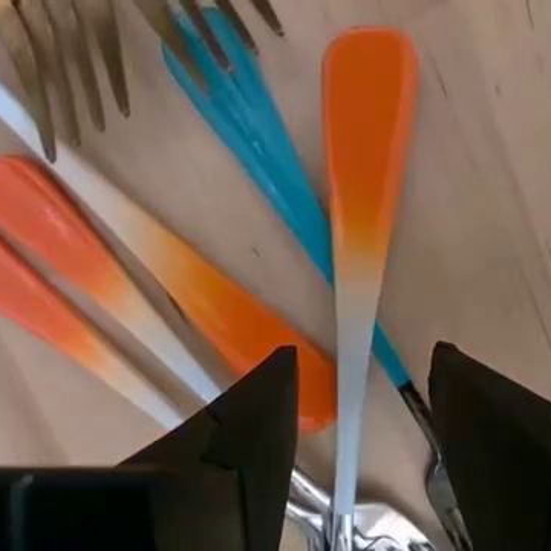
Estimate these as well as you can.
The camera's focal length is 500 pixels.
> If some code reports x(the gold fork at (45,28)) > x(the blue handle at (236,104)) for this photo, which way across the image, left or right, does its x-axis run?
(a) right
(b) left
b
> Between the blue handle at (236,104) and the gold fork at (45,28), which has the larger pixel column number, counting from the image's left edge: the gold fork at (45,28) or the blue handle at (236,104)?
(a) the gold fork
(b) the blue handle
b
